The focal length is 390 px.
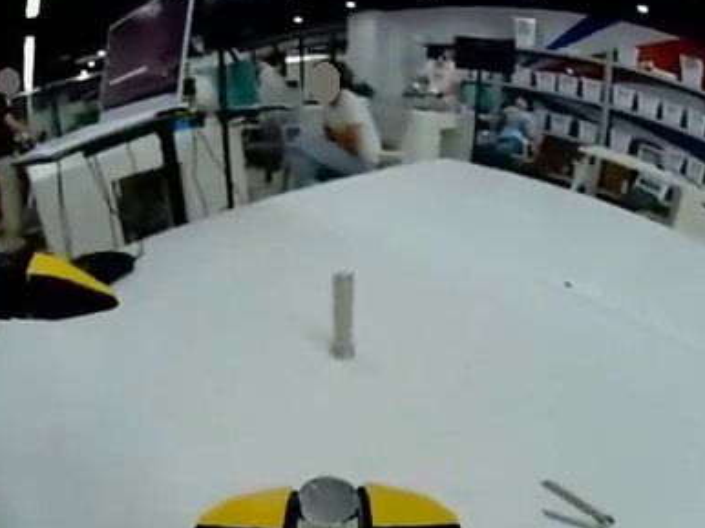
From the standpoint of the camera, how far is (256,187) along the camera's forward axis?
9.146 ft

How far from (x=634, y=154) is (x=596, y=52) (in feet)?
5.064

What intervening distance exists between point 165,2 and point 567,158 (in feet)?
16.710

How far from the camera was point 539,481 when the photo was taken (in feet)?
0.578

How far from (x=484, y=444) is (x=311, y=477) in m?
0.104

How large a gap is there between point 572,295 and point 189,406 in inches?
15.16

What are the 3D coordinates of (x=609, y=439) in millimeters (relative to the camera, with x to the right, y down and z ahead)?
(176, 109, 198)

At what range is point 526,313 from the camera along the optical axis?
339 mm

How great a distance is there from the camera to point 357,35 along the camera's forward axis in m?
5.551

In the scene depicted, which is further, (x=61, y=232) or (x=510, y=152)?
(x=510, y=152)

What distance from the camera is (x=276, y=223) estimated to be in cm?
53.5

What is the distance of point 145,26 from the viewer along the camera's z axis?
581 mm

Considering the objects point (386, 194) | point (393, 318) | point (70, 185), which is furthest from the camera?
point (70, 185)

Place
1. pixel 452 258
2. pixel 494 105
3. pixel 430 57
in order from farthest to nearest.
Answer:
pixel 430 57
pixel 494 105
pixel 452 258

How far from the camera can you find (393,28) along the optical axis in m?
5.534

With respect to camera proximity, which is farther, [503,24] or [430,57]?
[430,57]

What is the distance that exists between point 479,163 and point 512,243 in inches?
152.39

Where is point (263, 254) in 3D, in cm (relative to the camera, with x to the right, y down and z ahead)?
(-10.2, -1.2, 44.2)

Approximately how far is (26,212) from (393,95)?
4900mm

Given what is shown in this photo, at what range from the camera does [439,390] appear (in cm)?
24.7

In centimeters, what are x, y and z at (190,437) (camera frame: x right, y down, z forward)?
(-9.7, 10.2, 20.0)

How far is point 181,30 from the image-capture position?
1.727 ft

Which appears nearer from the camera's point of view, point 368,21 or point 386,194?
point 386,194
